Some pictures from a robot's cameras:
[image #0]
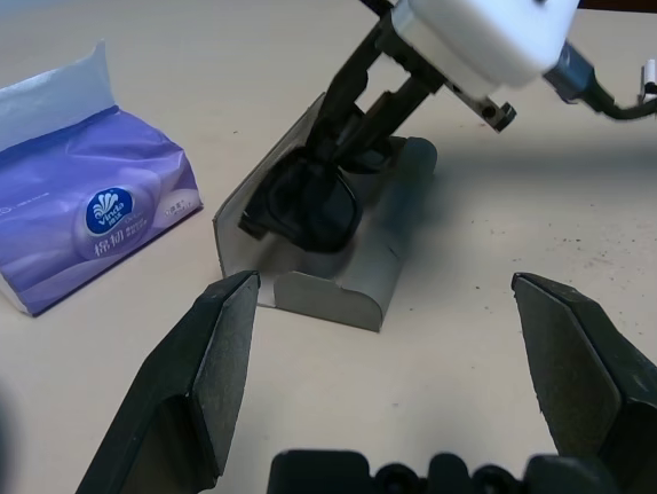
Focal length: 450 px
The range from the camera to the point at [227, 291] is 10.3 centimeters.
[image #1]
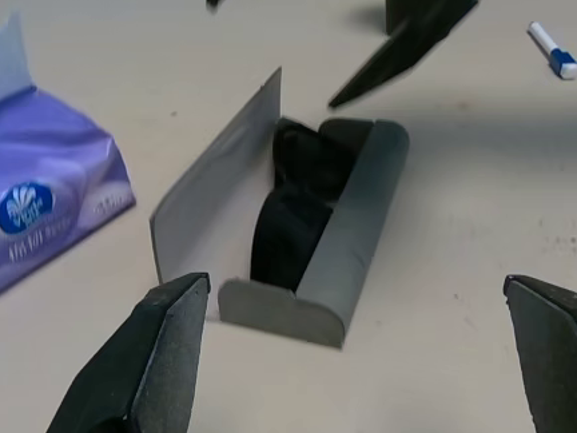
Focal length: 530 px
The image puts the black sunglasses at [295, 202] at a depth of 24.9 centimeters.
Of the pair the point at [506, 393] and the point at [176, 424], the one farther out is the point at [506, 393].
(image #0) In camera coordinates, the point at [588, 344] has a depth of 8.2 centimeters.
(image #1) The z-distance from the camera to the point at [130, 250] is 27.7 centimeters.
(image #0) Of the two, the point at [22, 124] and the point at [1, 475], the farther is the point at [22, 124].
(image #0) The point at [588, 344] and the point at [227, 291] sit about 7.5 centimeters from each other.
